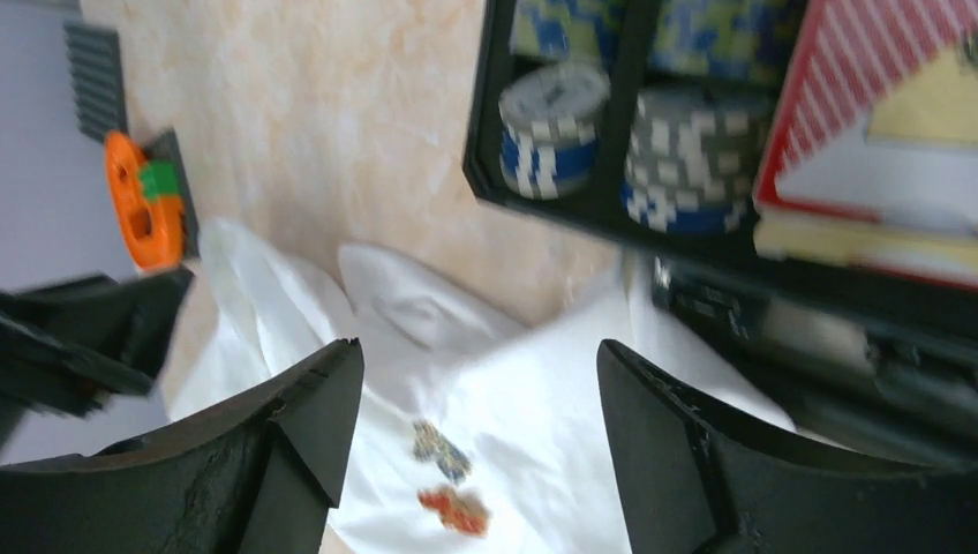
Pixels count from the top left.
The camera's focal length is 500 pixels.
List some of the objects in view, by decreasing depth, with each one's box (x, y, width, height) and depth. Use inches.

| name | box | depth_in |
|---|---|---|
| orange and green object | [105, 132, 80, 138] | 19.4 |
| white cloth | [171, 222, 619, 332] | 9.0 |
| poker chip stack | [499, 62, 111, 138] | 6.7 |
| poker chip stack | [510, 0, 117, 68] | 6.2 |
| poker chip stack | [622, 87, 152, 147] | 5.4 |
| poker chip stack | [648, 0, 159, 87] | 4.9 |
| red playing card box | [755, 0, 223, 235] | 4.1 |

